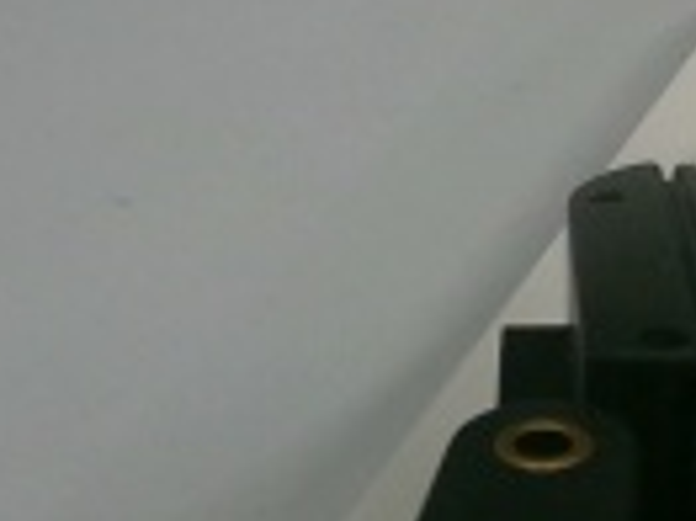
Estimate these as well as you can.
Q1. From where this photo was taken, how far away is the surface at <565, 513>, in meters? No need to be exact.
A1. about 0.07 m

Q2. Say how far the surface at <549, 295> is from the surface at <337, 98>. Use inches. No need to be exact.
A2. about 3 in

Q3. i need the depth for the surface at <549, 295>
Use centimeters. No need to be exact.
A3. about 13 cm

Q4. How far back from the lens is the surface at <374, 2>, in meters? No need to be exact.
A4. about 0.21 m

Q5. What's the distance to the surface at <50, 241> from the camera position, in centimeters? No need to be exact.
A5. about 19 cm

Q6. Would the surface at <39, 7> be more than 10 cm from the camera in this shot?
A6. yes

